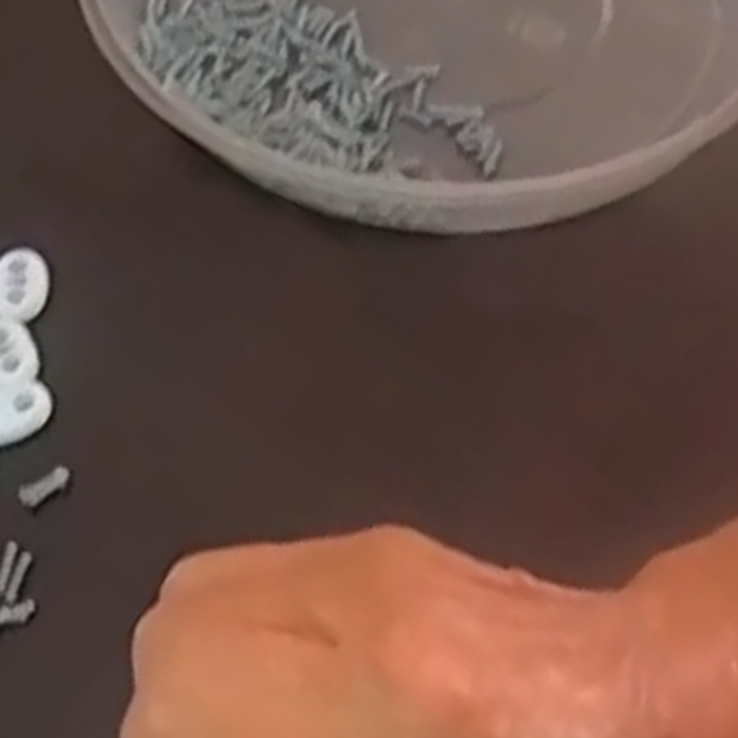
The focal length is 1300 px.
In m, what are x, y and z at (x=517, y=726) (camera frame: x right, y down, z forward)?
(0.025, 0.060, 0.227)

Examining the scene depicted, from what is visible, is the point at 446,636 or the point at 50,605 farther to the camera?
the point at 50,605

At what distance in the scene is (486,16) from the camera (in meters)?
0.431

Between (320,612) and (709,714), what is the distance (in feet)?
0.239

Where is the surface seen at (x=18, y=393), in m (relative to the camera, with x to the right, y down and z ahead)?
(-0.093, 0.006, 0.357)

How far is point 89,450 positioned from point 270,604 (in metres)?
0.121

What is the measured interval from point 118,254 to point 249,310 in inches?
1.69

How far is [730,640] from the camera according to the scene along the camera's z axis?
0.254 metres

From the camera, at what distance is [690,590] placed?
0.268 metres

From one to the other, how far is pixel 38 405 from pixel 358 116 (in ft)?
0.431

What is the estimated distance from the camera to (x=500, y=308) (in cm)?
37.7

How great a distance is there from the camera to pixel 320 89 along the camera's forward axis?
414 millimetres

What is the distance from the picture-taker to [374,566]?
0.253 meters

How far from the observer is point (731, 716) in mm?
241

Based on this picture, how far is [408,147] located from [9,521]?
6.30 inches

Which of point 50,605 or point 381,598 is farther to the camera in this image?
point 50,605

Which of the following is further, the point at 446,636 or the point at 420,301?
the point at 420,301

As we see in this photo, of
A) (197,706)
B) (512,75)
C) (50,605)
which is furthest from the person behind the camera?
(512,75)

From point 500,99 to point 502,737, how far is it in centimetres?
23.7

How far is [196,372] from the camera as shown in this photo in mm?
368

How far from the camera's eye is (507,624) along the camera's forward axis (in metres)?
0.245

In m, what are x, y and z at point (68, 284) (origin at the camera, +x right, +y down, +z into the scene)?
(-0.086, -0.025, 0.381)

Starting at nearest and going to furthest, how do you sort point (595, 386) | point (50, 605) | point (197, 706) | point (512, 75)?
point (197, 706), point (50, 605), point (595, 386), point (512, 75)
